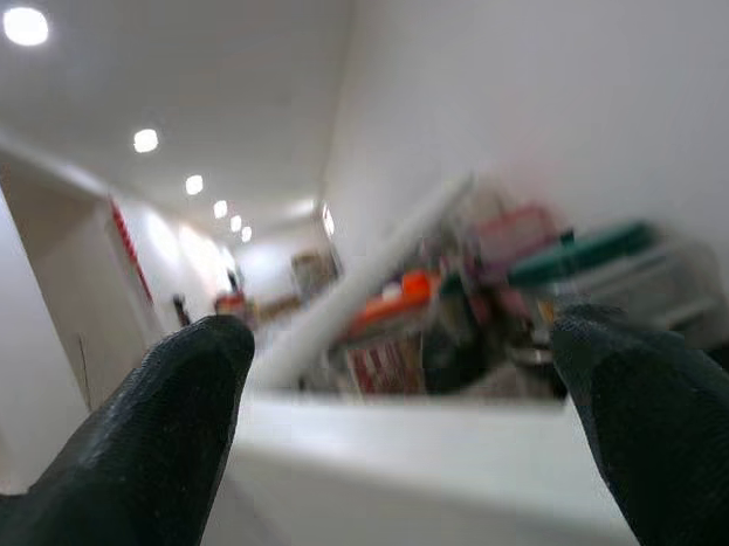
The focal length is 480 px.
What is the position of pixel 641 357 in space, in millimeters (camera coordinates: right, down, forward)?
(43, 13, 73)

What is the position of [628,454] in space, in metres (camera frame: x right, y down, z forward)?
(0.043, 0.029, 0.075)

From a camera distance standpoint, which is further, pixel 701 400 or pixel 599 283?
pixel 599 283

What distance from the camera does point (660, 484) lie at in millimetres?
69

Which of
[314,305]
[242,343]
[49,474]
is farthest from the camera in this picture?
[314,305]

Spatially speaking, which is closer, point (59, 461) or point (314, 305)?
point (59, 461)

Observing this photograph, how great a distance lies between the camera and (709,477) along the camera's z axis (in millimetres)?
62

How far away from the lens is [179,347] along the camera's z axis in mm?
77

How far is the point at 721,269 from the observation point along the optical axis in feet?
3.09

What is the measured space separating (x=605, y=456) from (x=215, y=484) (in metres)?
0.07

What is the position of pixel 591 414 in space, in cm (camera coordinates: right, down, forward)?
(4.1, 2.5, 8.4)

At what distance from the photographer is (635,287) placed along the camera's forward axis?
3.151 ft

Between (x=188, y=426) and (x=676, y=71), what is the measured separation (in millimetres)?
1087

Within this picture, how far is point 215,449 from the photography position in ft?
0.26

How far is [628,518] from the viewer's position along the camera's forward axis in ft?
0.25

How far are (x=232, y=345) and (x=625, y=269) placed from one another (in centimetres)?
102.9

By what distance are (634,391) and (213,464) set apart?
6.8 cm

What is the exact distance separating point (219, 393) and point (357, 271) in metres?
0.89

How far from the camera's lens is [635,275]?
37.91 inches

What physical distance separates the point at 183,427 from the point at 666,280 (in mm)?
1114

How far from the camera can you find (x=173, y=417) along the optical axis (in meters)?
0.07

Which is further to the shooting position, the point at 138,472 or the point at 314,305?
the point at 314,305

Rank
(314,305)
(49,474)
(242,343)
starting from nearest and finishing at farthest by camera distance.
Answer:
(49,474), (242,343), (314,305)
